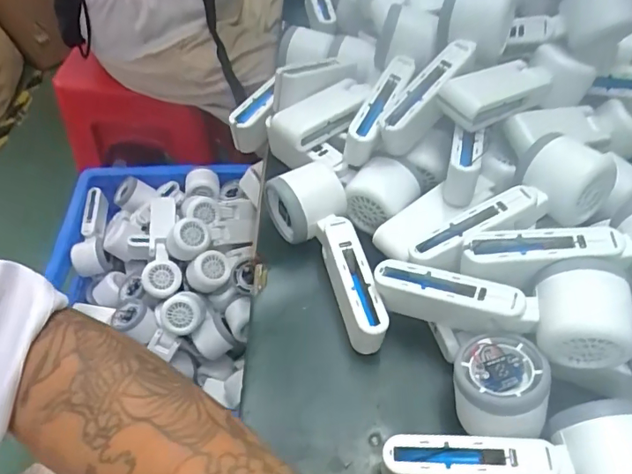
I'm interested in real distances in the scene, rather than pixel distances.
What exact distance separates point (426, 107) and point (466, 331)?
17.6 cm

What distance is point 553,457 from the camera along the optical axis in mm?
293

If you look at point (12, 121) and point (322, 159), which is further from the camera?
point (12, 121)

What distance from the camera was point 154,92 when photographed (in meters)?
1.02

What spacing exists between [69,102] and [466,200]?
94.8 cm

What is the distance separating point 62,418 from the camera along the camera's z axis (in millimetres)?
270

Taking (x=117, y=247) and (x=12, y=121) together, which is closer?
(x=117, y=247)

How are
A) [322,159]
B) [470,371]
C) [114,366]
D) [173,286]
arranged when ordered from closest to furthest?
1. [114,366]
2. [470,371]
3. [322,159]
4. [173,286]

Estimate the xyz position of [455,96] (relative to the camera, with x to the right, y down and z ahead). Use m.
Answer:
(0.115, -0.116, 0.416)

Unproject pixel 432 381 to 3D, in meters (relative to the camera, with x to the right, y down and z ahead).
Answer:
(0.084, 0.104, 0.363)

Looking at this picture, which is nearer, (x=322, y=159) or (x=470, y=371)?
(x=470, y=371)

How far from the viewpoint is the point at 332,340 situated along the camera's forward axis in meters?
0.39

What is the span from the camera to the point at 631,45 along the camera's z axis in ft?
1.76

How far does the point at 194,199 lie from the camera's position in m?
0.84

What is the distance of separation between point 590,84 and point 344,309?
1.009 ft

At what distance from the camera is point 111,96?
1.03 meters

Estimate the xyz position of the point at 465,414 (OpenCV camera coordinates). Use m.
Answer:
(0.102, 0.121, 0.342)

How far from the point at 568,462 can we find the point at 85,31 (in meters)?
0.98

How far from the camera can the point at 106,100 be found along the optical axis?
1.04 metres

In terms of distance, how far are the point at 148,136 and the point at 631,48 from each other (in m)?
0.95

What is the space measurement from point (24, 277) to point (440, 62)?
335 millimetres

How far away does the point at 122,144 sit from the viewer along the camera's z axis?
4.038 ft

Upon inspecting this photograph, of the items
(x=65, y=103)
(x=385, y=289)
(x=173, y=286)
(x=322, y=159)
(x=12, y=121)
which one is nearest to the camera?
(x=385, y=289)
